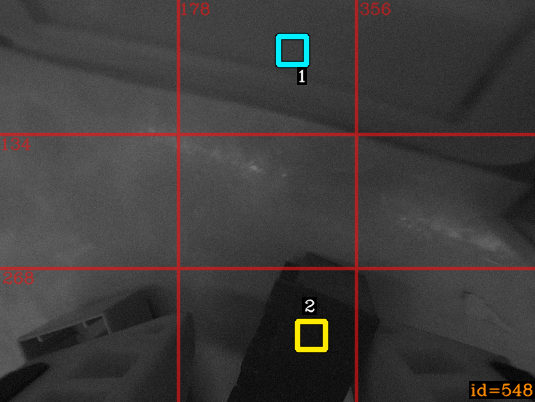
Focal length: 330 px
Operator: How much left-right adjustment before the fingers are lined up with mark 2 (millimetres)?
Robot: Best guess: 9 mm to the right.
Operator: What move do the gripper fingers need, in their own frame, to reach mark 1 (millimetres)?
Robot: 4 mm to the right, 72 mm up and 3 mm back, relative to the hand.
